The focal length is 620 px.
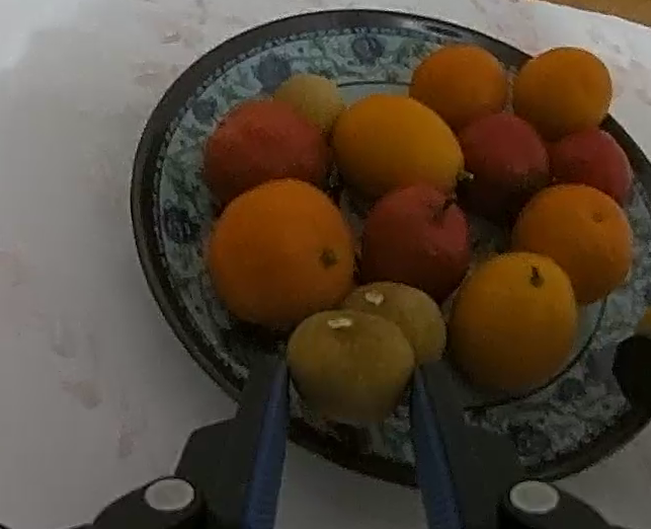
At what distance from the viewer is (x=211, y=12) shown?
24.5cm

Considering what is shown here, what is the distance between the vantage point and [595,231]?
0.16 meters

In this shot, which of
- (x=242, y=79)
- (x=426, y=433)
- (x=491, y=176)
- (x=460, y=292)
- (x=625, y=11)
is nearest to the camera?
(x=426, y=433)

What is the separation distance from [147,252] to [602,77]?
155 millimetres

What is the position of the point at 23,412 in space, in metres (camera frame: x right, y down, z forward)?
(-0.074, 0.038, 0.138)

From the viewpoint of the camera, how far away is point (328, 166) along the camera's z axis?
6.66 inches

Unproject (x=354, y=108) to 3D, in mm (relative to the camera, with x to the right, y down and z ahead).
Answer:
(8, -44, 174)

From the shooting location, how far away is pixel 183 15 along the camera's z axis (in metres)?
0.24

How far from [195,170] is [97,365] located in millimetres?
63

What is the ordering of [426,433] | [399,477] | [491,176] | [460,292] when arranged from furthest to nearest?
[491,176] > [460,292] > [399,477] > [426,433]

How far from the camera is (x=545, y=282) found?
0.14m

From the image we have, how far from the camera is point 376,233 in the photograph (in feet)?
0.50

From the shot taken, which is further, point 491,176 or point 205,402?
point 491,176

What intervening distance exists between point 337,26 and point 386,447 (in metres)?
0.15

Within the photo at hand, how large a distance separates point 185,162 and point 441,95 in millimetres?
83

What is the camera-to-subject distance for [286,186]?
0.14 metres

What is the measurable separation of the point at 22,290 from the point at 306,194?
0.08m

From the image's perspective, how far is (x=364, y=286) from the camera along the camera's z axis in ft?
0.49

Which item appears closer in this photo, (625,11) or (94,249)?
(94,249)

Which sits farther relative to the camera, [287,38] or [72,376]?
[287,38]

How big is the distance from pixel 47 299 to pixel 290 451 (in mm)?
76

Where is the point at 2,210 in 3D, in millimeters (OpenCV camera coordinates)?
(-97, -15, 169)

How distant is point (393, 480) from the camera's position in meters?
0.13
